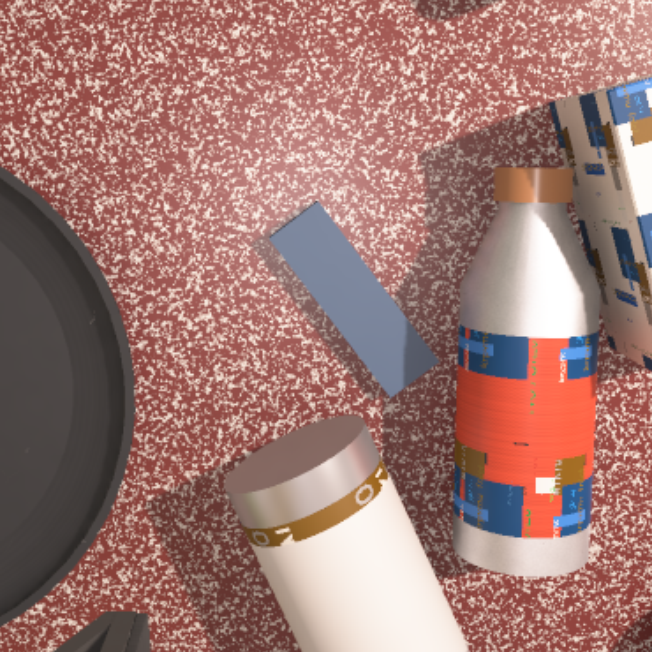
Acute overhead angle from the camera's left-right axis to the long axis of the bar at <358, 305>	53°
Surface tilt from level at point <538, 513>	0°
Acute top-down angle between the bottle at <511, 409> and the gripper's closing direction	89°
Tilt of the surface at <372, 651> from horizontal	3°
